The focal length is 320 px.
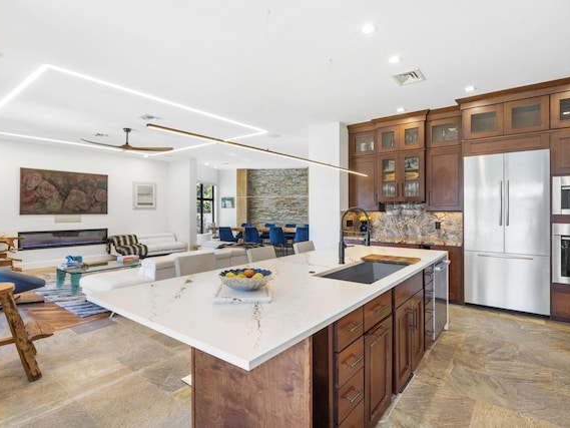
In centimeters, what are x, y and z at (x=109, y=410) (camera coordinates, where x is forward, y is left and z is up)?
(209, 115, -128)

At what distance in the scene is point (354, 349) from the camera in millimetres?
1613

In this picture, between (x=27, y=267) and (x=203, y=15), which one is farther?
(x=27, y=267)

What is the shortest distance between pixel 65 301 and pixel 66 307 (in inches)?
12.2

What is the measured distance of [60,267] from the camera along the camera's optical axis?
4904 mm

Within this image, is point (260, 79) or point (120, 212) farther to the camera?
point (120, 212)

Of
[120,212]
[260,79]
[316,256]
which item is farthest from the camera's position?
[120,212]

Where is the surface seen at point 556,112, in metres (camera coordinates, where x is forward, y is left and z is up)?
(3.87, -3.16, 1.18)

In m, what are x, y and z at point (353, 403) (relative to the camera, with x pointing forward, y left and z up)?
(1.61, -0.34, -0.94)

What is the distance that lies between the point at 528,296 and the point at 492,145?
1906 millimetres

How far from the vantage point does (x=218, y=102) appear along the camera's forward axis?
456 centimetres

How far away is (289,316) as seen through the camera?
1.39 m

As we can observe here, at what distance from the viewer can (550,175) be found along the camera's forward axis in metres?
3.86

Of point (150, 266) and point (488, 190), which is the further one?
point (488, 190)

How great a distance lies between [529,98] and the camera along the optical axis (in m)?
4.04

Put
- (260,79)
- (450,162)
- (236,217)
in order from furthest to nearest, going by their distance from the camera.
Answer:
1. (236,217)
2. (450,162)
3. (260,79)

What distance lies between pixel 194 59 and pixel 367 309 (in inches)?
114

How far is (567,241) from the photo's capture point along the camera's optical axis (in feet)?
12.3

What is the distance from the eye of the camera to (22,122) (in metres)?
5.43

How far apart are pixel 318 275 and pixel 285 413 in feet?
3.50

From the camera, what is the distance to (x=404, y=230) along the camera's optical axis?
534 centimetres

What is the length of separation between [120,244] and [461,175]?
25.3 feet

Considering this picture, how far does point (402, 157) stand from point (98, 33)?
424 centimetres
